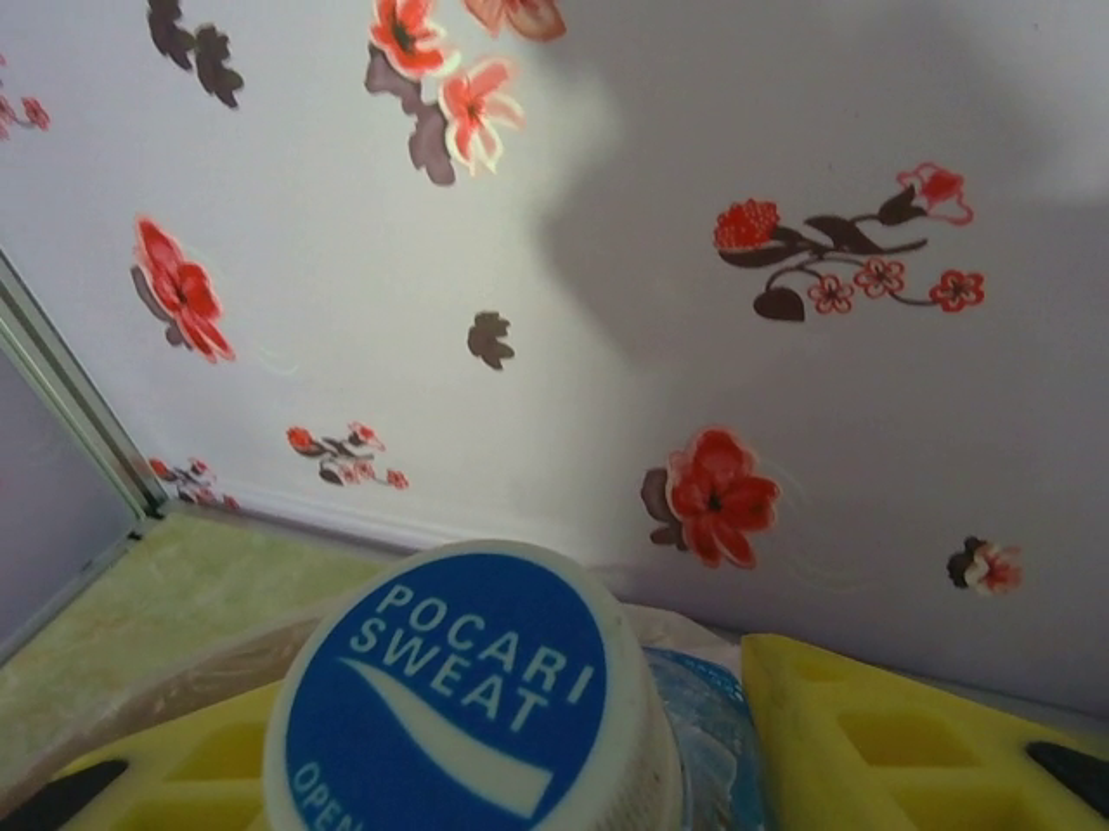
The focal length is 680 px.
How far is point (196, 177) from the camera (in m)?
0.433
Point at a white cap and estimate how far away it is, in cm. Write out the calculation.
Location: (479, 693)
Edge pixels: (285, 685), (654, 685)
Span in the image = 654 - 285 = 369 px
Real span: about 3.6 cm
Depth = focal length * real span / span in the image = 680 * 3.6 / 369 = 6.6 cm
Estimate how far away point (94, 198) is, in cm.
48.1
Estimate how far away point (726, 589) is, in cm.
47.7
